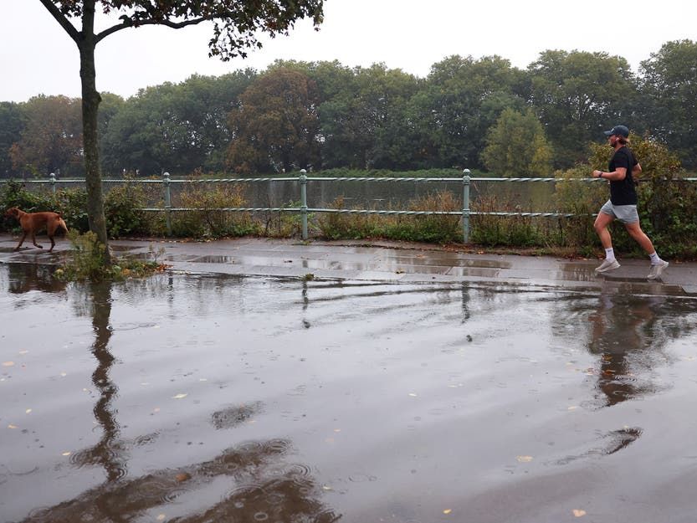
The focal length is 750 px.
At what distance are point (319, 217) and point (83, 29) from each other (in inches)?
225

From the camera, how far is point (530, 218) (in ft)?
42.9

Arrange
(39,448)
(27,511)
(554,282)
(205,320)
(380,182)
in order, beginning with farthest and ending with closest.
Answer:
(380,182) > (554,282) > (205,320) > (39,448) > (27,511)

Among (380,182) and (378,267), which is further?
(380,182)

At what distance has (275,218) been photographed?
15668 millimetres

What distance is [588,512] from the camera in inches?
142

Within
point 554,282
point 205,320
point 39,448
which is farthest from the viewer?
point 554,282

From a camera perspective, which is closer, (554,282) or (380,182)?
(554,282)

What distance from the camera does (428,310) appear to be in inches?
331

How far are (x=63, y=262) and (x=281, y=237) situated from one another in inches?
173

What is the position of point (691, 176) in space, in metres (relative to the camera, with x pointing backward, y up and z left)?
(-12.14, 1.40, -5.62)

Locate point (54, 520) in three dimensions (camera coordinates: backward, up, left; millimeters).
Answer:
(-3592, -1235, 1397)

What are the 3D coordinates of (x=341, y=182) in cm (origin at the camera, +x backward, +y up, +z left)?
(-1511, 159, 13)

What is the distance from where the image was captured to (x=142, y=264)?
11.6m

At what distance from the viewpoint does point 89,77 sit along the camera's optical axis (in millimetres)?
11097

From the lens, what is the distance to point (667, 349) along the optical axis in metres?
6.54

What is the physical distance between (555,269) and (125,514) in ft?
28.5

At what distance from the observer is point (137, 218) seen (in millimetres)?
16270

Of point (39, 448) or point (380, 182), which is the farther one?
point (380, 182)

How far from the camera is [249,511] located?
12.0 ft

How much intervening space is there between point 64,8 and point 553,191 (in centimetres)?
864

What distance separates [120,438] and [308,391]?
1.41m

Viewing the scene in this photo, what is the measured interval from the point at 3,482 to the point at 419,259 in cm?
890
